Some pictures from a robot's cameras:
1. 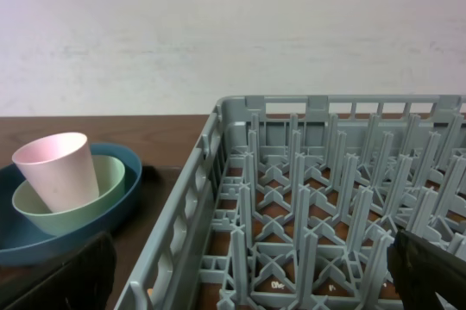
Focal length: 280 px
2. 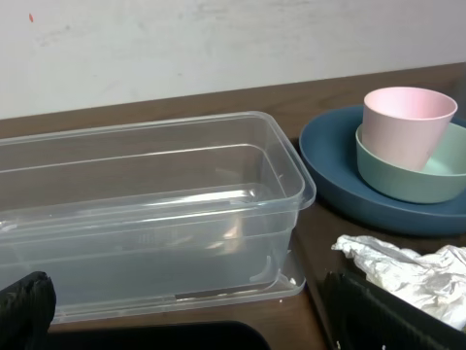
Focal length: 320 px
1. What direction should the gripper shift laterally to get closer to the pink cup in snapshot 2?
right
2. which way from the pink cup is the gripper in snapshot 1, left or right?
right
